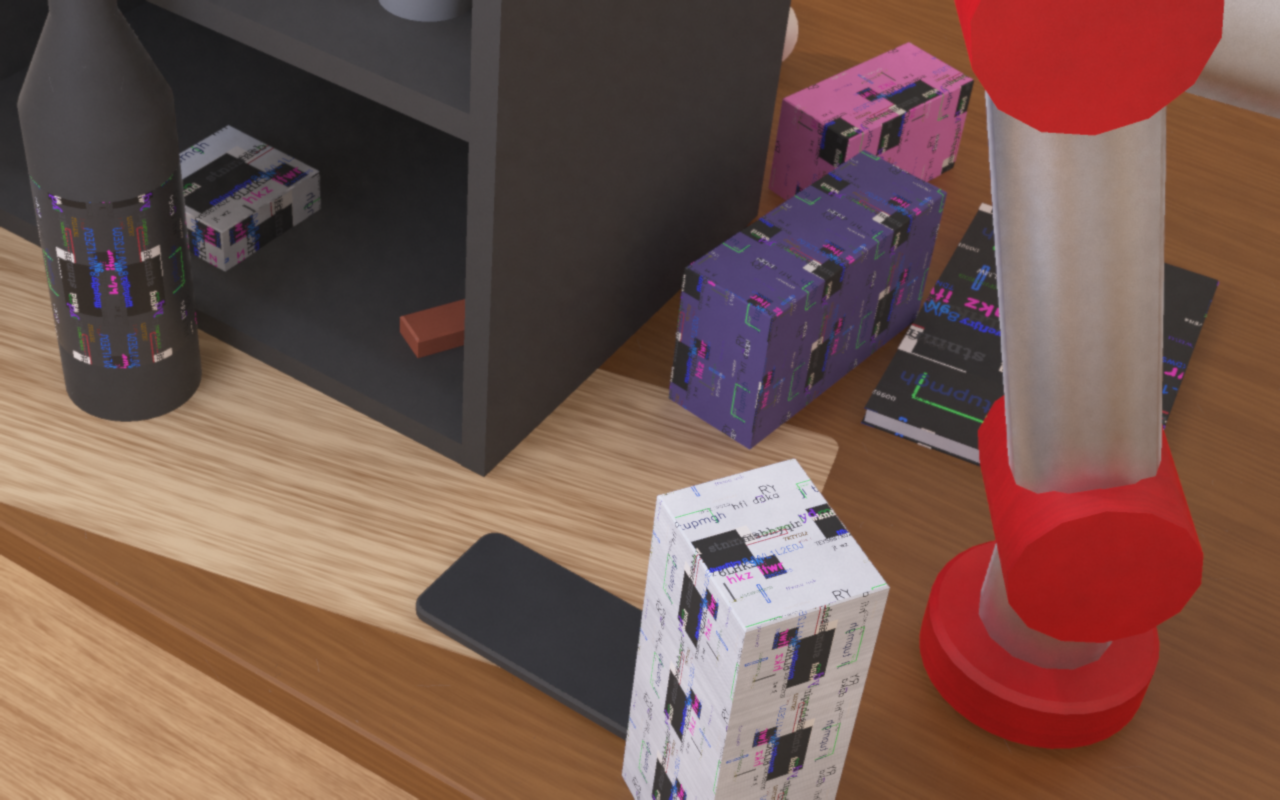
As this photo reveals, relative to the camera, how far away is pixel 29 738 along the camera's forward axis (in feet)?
6.36

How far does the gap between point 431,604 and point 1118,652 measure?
344 millimetres

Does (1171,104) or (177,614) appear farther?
(1171,104)

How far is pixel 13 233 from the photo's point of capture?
112.4cm

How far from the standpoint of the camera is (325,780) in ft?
6.33

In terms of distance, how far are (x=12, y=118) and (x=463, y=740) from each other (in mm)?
578

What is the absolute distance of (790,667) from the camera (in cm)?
71.2

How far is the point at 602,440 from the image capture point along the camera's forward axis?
102.9 cm

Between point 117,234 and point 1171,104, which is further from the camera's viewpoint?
point 1171,104

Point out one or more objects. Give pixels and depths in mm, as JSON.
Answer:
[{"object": "phone", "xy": [540, 626], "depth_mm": 911}]

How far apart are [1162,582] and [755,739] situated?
216 mm

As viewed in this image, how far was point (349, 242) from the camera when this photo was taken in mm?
1120

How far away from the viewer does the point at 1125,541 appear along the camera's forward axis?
0.80 meters

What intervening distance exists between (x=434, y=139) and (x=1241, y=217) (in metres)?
0.56

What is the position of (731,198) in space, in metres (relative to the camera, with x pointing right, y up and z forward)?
(0.058, 0.128, 1.149)

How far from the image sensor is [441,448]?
1006 mm

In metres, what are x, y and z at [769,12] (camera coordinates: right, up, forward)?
(0.077, 0.231, 1.075)

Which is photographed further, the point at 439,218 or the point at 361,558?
the point at 439,218
